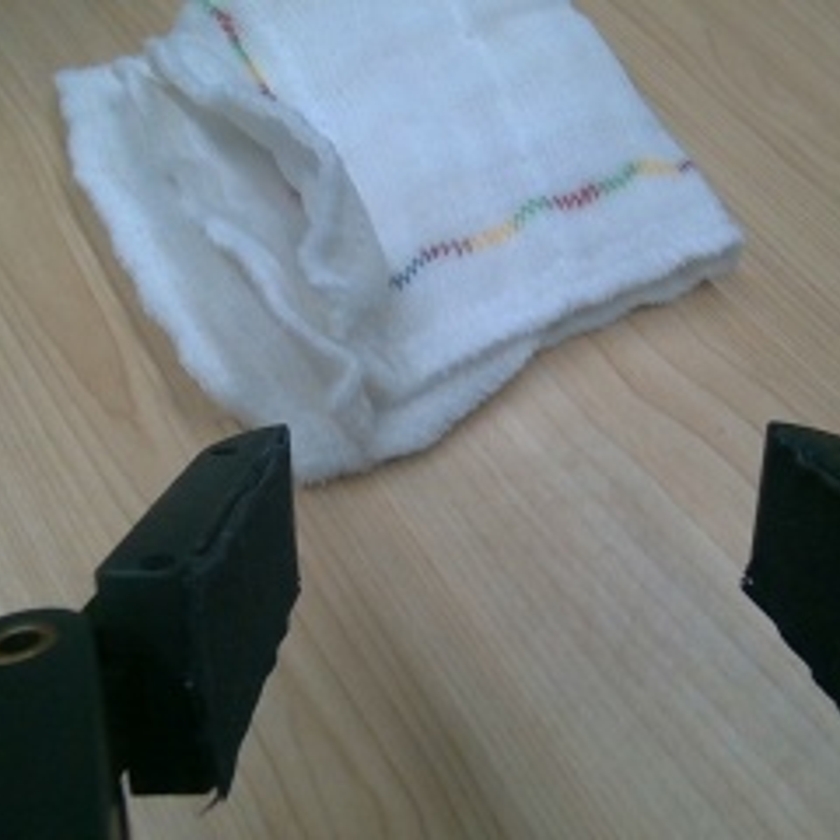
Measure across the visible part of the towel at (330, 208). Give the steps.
Physical size ≈ 13.9 cm
Edge pixels: (153, 312), (606, 48)
Size in the image = sqrt((606 - 153)^2 + (312 - 48)^2) = 524 px
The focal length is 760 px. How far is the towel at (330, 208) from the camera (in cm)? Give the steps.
Distance from the camera = focal length * physical size / size in the image = 760 * 13.9 / 524 = 20.2 cm
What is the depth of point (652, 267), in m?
0.195
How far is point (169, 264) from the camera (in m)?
0.183
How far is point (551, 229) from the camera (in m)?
0.191
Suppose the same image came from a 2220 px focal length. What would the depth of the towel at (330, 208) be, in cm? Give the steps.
Distance from the camera = focal length * physical size / size in the image = 2220 * 13.9 / 524 = 58.9 cm
